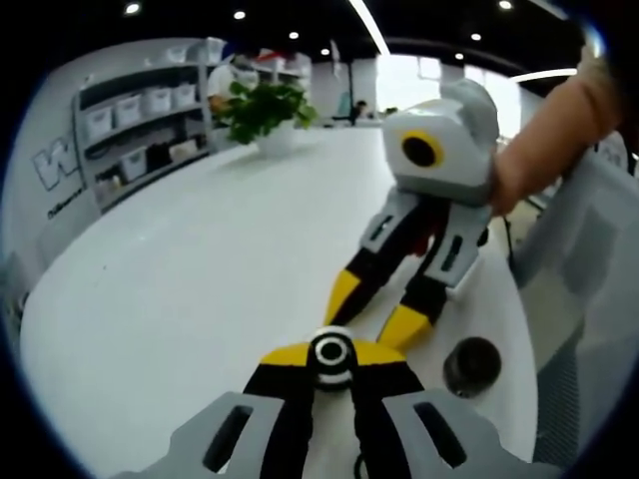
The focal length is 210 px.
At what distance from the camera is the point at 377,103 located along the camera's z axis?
3.895 metres

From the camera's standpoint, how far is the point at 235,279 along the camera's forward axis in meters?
0.203

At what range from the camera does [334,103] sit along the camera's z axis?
3.917 m

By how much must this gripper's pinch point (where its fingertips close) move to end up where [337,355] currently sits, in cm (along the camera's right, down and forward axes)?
(0.4, 0.9, 0.2)

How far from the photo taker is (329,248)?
0.236 metres

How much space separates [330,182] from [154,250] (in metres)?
0.352

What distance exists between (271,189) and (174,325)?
12.61 inches

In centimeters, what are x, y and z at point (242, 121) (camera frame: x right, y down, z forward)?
(-27.9, -41.3, 58.0)

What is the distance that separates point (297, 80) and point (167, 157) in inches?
112.32

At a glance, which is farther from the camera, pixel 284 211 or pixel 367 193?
pixel 367 193

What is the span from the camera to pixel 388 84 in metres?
3.567

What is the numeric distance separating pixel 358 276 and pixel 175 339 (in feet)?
0.555

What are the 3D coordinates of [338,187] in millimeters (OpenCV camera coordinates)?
(24, -110, 389)

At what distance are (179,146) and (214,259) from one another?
233.1 cm

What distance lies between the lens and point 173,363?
12.1 cm

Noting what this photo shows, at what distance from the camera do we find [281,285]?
0.194 m

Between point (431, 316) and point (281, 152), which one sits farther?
point (281, 152)

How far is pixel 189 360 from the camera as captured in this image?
0.126 metres

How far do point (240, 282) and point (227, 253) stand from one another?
6.1cm

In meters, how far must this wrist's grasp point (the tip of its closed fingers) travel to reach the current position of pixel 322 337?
0.013

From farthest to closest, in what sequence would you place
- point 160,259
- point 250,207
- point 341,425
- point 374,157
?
1. point 374,157
2. point 250,207
3. point 160,259
4. point 341,425

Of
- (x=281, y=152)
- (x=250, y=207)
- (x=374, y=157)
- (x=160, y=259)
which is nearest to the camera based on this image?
(x=160, y=259)

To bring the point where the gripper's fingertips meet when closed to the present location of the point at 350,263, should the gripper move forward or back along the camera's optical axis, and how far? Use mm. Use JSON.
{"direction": "forward", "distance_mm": 43}

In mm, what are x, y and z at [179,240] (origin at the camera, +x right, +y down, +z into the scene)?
(-230, -7, 275)

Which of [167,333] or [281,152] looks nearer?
[167,333]

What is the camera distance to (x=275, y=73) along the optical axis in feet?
7.655

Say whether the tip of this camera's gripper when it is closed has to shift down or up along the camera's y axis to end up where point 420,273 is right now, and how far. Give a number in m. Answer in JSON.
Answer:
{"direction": "up", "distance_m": 0.041}
